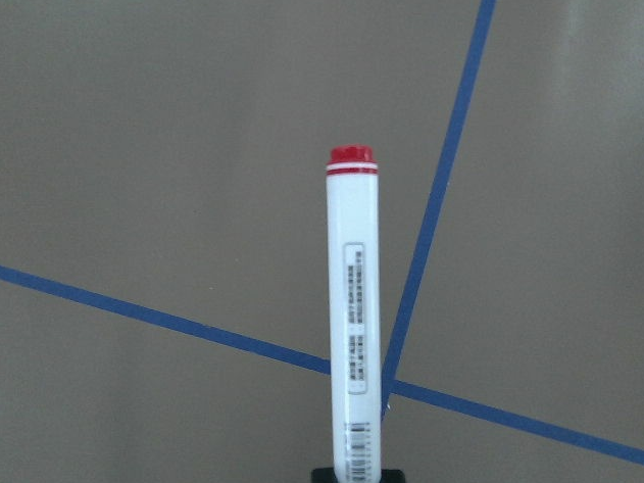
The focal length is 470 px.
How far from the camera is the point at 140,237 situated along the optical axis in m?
0.347

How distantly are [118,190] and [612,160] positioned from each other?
35.5cm

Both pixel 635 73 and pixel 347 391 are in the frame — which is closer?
pixel 347 391

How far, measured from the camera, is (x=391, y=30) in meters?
0.340

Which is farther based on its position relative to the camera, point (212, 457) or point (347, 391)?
point (212, 457)

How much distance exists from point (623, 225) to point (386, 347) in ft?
0.618

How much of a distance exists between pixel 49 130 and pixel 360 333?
1.067ft

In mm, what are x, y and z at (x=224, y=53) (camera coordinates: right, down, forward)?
(-71, -137, 345)

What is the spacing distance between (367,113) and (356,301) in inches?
9.47

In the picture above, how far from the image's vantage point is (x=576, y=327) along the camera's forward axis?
0.334 meters

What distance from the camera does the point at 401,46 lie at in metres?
0.340

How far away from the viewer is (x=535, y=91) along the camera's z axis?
1.104 feet

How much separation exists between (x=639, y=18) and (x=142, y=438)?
468 millimetres

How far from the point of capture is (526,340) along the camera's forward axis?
1.099 ft

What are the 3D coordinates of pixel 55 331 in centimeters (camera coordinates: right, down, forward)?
(-19.6, 6.6, 34.9)

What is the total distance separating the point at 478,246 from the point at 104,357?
0.928 ft

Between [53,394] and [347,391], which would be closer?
[347,391]

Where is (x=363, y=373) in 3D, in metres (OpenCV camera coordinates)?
(0.011, 0.036, 0.128)

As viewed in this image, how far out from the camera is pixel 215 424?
343 millimetres

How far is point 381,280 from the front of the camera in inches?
13.37

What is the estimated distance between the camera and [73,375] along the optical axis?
1.142ft
